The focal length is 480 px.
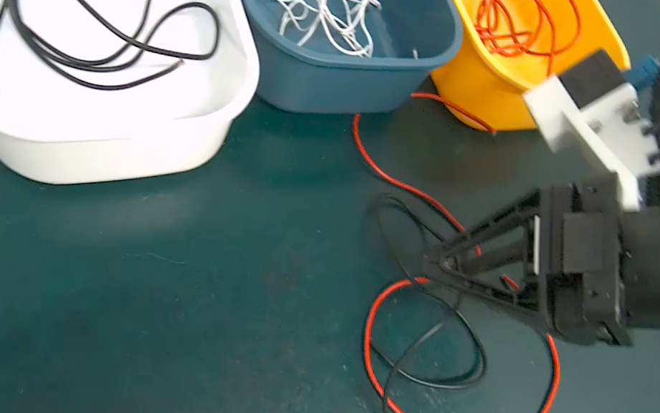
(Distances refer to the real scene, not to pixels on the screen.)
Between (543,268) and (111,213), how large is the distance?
24.0 centimetres

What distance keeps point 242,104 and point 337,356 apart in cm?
15.1

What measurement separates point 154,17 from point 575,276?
0.32m

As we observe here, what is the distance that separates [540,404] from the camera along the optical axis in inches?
13.08

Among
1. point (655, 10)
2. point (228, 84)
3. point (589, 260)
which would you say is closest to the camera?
point (589, 260)

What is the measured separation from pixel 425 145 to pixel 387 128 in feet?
0.11

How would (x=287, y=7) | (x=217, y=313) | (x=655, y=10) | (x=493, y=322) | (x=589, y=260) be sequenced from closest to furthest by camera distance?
(x=589, y=260), (x=217, y=313), (x=493, y=322), (x=287, y=7), (x=655, y=10)

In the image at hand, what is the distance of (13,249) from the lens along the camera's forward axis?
0.25 metres

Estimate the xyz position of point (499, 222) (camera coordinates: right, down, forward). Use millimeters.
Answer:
(89, 10, 269)

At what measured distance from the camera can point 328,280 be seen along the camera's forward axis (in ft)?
1.04

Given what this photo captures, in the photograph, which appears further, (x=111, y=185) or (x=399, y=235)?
(x=399, y=235)

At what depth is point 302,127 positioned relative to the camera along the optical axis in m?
0.37

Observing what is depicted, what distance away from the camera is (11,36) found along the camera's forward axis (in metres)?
0.31

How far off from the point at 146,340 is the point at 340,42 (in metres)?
0.28

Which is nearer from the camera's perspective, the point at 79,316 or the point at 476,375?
the point at 79,316

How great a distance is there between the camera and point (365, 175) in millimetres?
369

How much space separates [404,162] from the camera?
0.39 metres

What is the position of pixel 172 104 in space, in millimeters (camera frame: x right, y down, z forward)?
(-110, -65, 332)

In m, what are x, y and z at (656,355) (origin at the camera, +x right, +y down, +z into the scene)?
(0.254, 0.111, 0.393)

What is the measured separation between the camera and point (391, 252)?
0.34 meters

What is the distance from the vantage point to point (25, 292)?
9.57 inches

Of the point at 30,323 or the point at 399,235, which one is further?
the point at 399,235

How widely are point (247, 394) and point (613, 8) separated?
613mm
